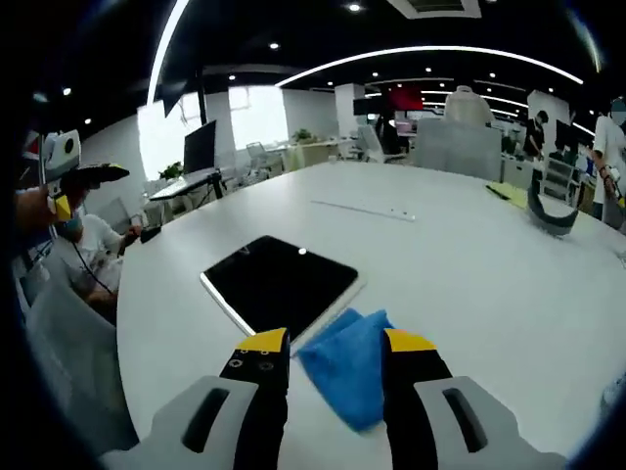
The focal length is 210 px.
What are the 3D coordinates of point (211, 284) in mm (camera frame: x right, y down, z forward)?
(-183, 69, 287)

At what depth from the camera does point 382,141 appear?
2150 millimetres

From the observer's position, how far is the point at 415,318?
8.00 inches

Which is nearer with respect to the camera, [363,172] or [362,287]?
[362,287]

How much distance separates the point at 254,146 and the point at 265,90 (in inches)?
82.78

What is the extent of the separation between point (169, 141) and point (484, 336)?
4956mm

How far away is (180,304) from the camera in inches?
10.05

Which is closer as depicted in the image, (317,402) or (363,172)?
(317,402)

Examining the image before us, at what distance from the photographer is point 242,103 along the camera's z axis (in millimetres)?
3970

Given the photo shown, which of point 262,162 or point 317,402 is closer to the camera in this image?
point 317,402

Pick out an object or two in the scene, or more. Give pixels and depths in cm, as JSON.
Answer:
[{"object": "blue cleaning cloth", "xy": [350, 362], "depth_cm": 15.0}, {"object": "white worktop", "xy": [469, 264], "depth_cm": 26.1}]

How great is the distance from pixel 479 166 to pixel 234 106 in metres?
5.222

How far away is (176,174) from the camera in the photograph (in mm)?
2120

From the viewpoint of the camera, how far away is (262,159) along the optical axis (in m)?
3.829

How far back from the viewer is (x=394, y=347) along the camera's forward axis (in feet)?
0.285

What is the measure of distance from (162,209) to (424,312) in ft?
7.523

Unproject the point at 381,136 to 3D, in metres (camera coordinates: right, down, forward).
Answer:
(0.640, -1.209, 2.121)

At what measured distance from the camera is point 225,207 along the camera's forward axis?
0.661 metres
